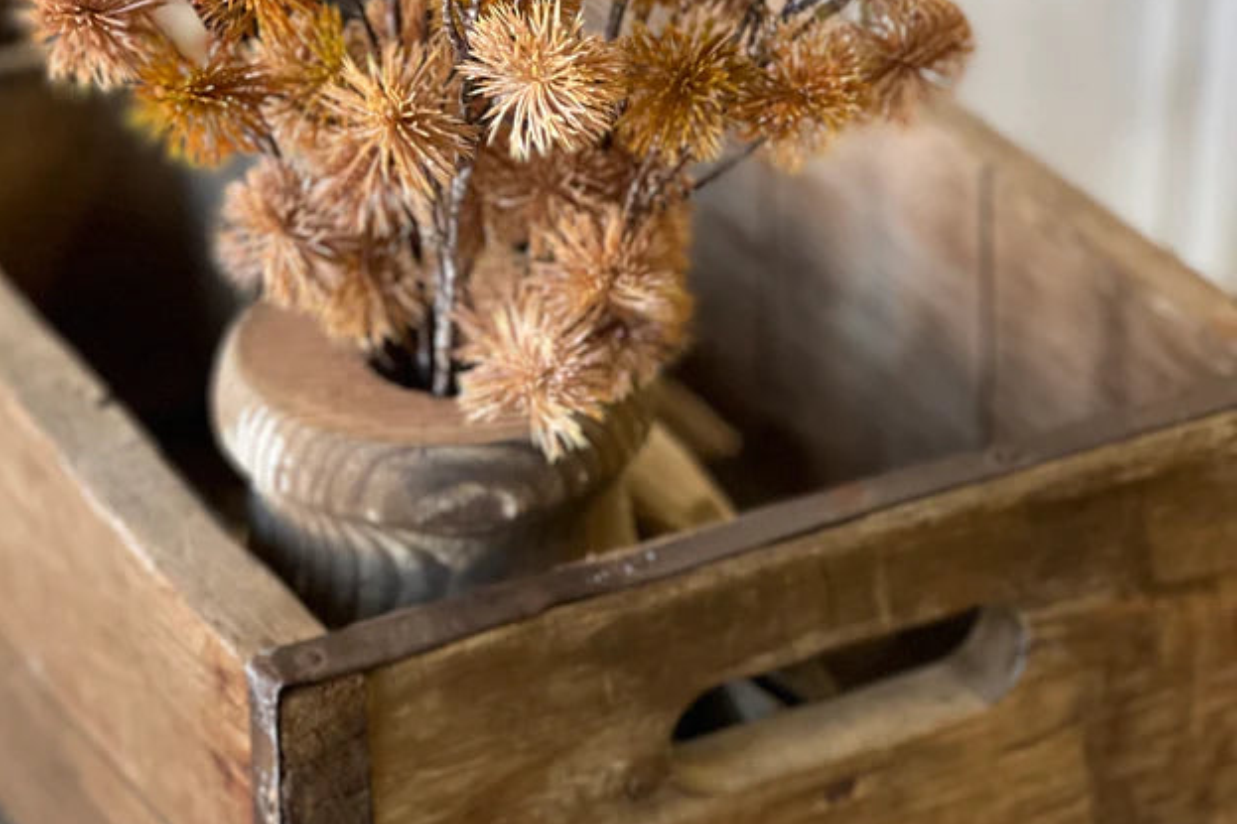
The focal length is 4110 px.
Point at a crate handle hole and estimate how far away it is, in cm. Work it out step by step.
Pixel: (862, 686)
Endpoints: (674, 735), (1023, 646)
Size in the image = √((1023 - 674)² + (735 - 646)²) = 360 px
Actual size ≈ 8.9 cm
Distance from the camera = focal length · actual size / size in the image = 4110 · 8.9 / 360 = 101.6 cm
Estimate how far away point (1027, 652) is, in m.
1.000
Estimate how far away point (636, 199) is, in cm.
95.8
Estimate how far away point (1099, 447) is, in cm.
98.5
